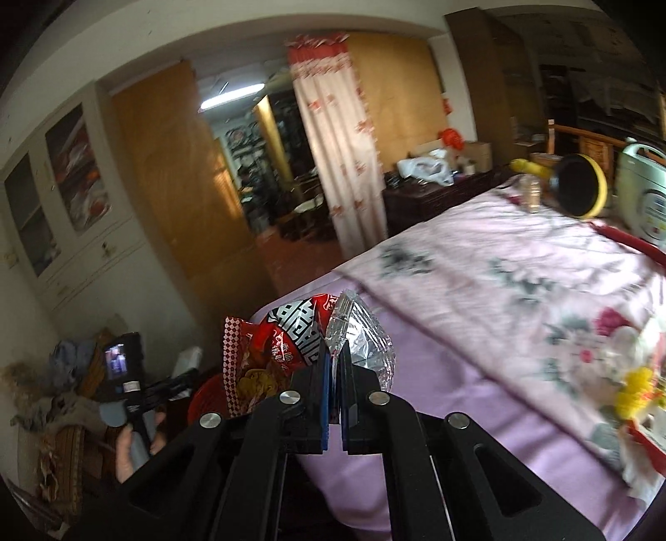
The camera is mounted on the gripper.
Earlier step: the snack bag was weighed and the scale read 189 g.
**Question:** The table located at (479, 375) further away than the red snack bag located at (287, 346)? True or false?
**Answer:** True.

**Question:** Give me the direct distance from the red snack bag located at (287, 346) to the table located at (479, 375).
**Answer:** 195 millimetres.

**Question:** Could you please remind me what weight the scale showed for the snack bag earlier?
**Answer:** The scale showed 189 g for the snack bag.

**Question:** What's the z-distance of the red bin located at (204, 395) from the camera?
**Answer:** 525 millimetres.

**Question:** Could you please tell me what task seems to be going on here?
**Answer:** Picking up a snack bag

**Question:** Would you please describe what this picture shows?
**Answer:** A black gripper is at a red and silver snack bag in a room with a bed covered in floral and purple fabric, wooden panels, and a patterned curtain by a doorway.

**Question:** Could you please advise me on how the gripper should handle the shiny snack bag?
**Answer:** Hold it gently but securely by an edge so that the contents are not crushed or spilled.

